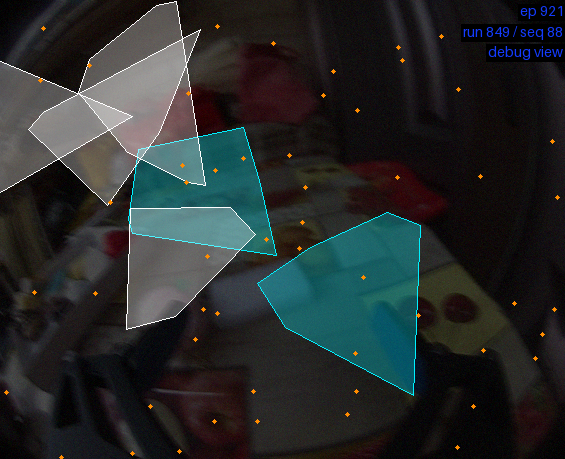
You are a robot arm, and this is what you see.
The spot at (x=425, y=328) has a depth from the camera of 0.138 m.
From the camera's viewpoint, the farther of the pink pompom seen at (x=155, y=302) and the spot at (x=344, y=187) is the spot at (x=344, y=187).
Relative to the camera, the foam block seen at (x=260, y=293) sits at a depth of 0.184 m.
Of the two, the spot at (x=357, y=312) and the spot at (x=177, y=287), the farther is the spot at (x=177, y=287).
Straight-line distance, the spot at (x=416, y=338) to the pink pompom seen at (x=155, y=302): 0.186 m.
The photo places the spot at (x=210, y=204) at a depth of 0.429 m.
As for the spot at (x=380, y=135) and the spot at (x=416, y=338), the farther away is the spot at (x=380, y=135).
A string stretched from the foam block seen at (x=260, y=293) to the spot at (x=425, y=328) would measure 0.146 m.
